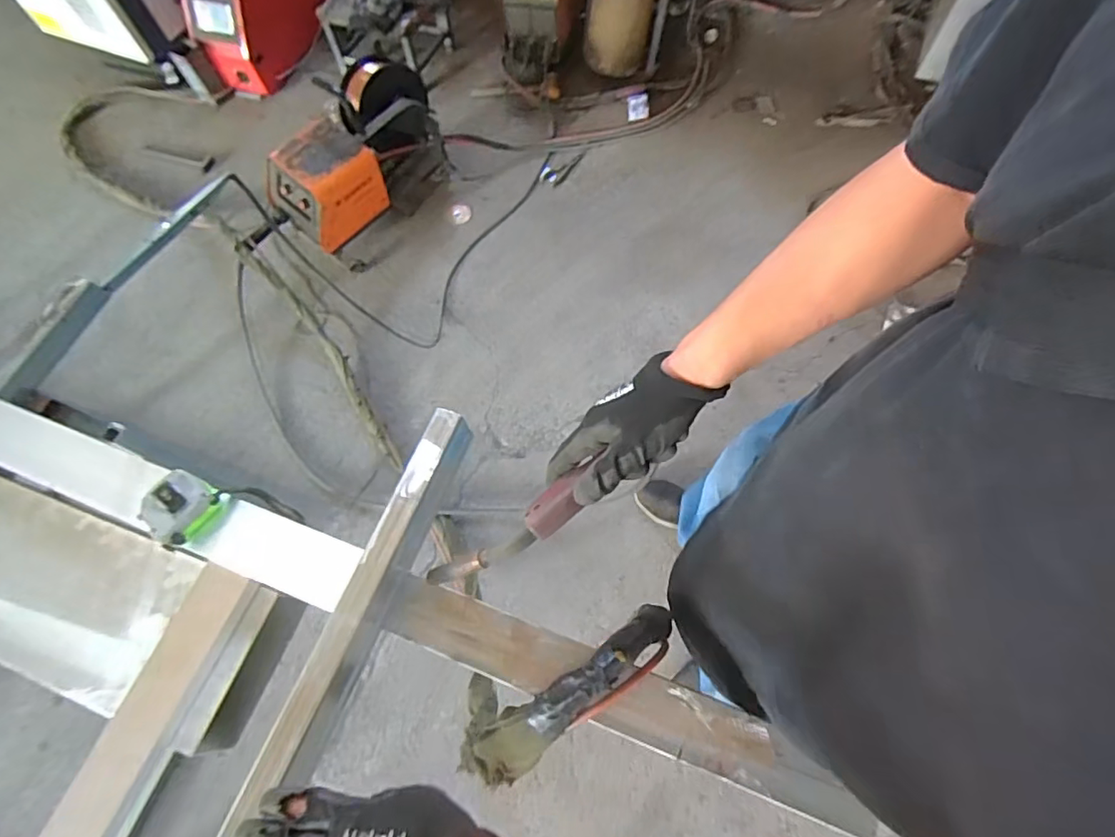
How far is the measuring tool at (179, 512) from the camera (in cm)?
52.6
